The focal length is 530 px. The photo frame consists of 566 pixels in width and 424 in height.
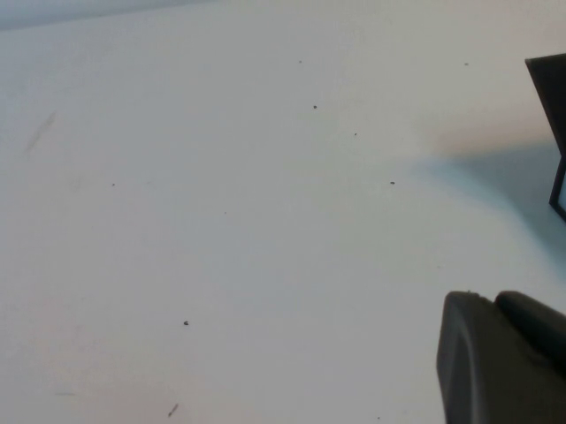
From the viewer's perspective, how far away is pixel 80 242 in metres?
0.393

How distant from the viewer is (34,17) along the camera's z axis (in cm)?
74.6

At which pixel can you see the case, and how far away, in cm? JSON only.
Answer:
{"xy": [554, 97], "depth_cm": 30.6}

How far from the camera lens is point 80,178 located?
1.488 ft

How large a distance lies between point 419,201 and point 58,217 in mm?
273

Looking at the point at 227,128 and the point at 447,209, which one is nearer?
the point at 447,209

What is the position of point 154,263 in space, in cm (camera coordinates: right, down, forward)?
(-8.6, 3.1, 36.5)

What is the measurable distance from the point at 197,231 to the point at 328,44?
29.3 cm

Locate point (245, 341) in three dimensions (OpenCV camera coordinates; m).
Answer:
(-0.020, 0.070, 0.306)

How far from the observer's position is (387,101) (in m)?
0.471

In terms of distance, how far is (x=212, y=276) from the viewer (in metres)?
0.349

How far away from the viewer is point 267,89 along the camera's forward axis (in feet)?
1.704

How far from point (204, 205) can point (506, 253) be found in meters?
0.211

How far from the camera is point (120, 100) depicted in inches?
21.57

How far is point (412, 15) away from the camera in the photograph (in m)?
0.591

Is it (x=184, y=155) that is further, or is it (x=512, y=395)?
(x=184, y=155)

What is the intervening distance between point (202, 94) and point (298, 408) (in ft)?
1.149
